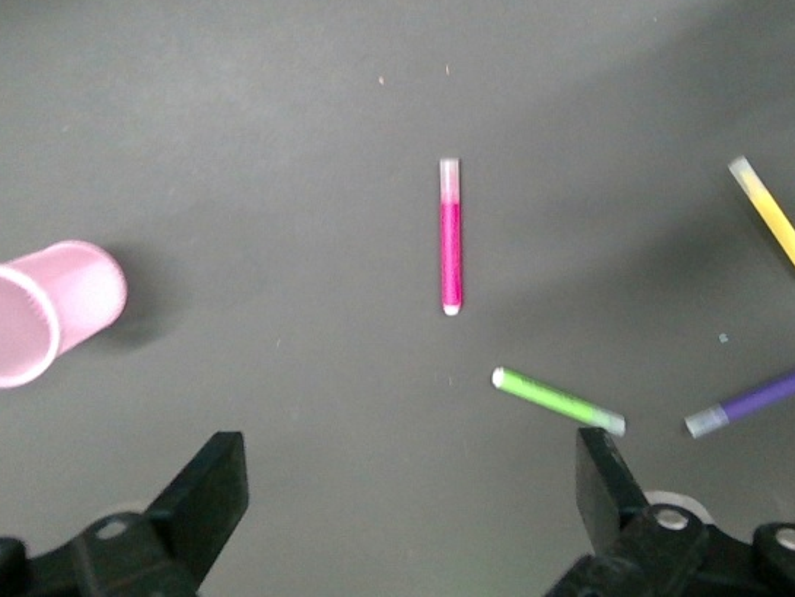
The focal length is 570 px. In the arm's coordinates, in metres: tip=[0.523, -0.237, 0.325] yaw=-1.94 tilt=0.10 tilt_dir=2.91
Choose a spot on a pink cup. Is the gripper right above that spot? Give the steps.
Pink cup: pixel (44, 301)
Where the gripper would land: (432, 253)
Offset right in the picture ~ -0.273 m
Offset up in the picture ~ -0.010 m
Picture right, in the arm's axes = (cos(yaw), sin(yaw)) = (cos(-1.94), sin(-1.94)) = (-0.361, -0.933)
Picture up, in the arm's axes = (-sin(yaw), cos(yaw)) = (0.933, -0.361)
Move = offset right * picture right + offset up * picture up = -0.273 * (-0.361, -0.933) + (-0.010) * (0.933, -0.361) = (0.089, 0.258) m
New position = tip + move = (0.523, -0.237) + (0.089, 0.258) = (0.612, 0.021) m
Distance to move = sqrt(0.089**2 + 0.258**2) = 0.273 m
Lined up (within 0.02 m)? 0.273 >= 0.02, so no
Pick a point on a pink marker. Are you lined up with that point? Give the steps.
Pink marker: pixel (450, 165)
Where the gripper would land: (432, 253)
Offset right in the picture ~ 0.017 m
Offset up in the picture ~ 0.075 m
Picture right, in the arm's axes = (cos(yaw), sin(yaw)) = (cos(-1.94), sin(-1.94)) = (-0.361, -0.933)
Picture up, in the arm's axes = (-sin(yaw), cos(yaw)) = (0.933, -0.361)
Move = offset right * picture right + offset up * picture up = 0.017 * (-0.361, -0.933) + 0.075 * (0.933, -0.361) = (0.064, -0.043) m
New position = tip + move = (0.523, -0.237) + (0.064, -0.043) = (0.587, -0.280) m
Distance to move = sqrt(0.064**2 + (-0.043)**2) = 0.077 m
Lined up (within 0.02 m)? 0.077 >= 0.02, so no
